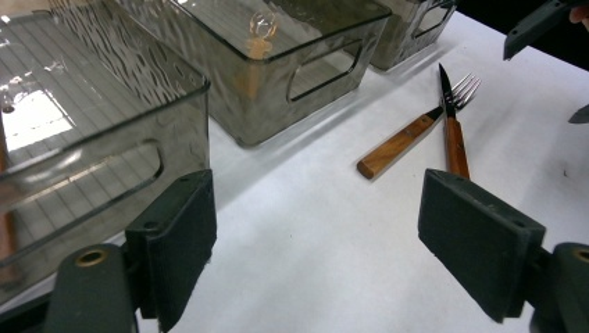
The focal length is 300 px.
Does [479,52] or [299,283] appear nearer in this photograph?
[299,283]

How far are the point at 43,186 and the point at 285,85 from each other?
14.0 centimetres

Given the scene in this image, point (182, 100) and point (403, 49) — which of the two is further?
point (403, 49)

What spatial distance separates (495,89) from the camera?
1.166 feet

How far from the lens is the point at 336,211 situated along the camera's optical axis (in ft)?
0.684

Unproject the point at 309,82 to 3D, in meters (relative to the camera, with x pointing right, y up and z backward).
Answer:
(0.014, 0.082, -0.291)

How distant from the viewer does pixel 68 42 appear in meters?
0.265

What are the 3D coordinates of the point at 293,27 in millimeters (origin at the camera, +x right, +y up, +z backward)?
(-1, 155, -334)

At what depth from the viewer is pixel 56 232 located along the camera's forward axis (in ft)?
0.443

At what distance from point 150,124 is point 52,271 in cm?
9.2

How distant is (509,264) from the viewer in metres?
0.067

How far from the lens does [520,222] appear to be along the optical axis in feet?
0.221

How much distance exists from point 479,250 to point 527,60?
0.479 m

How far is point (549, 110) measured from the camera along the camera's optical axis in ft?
1.149

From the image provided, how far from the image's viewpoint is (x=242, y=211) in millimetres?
195

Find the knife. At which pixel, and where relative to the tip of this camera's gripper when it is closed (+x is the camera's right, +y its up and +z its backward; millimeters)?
[395, 146], offset (72, 24, -132)

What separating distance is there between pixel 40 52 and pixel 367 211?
0.297 m

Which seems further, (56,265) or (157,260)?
(56,265)
